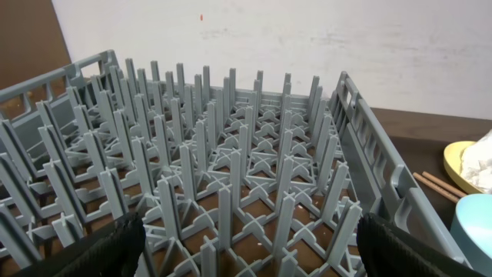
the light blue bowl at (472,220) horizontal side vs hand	Right.
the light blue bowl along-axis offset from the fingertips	5.6 in.
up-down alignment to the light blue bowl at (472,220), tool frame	5.3 in down.
